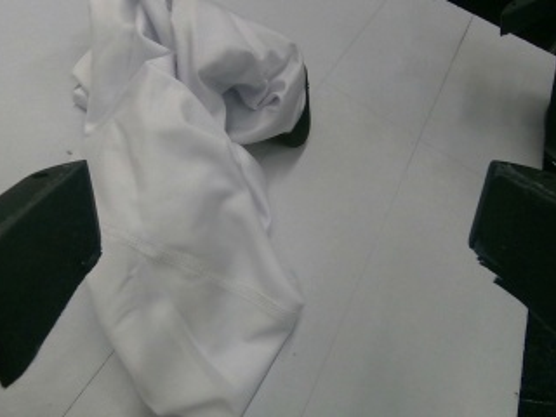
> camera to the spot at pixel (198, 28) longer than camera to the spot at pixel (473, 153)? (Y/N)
N
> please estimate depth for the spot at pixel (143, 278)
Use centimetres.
approx. 16.4cm
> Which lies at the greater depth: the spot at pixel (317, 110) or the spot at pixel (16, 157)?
the spot at pixel (317, 110)
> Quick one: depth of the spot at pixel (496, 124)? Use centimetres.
approx. 35.4cm
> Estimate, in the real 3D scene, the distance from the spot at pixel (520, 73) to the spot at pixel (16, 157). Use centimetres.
approx. 46.8cm
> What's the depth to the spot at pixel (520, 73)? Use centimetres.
approx. 41.0cm
